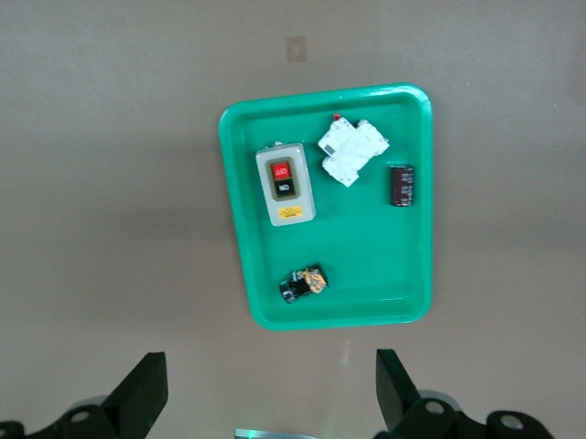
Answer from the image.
Prompt: From this photo, how wide is the green tray @ (371, 244)?
Response: 0.261 metres

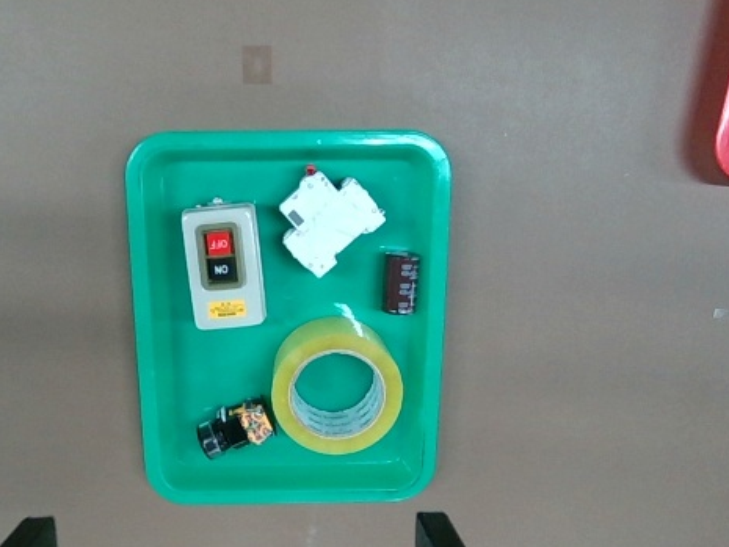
Prompt: From this photo, how wide is the tape @ (330, 431)?
Response: 0.107 metres

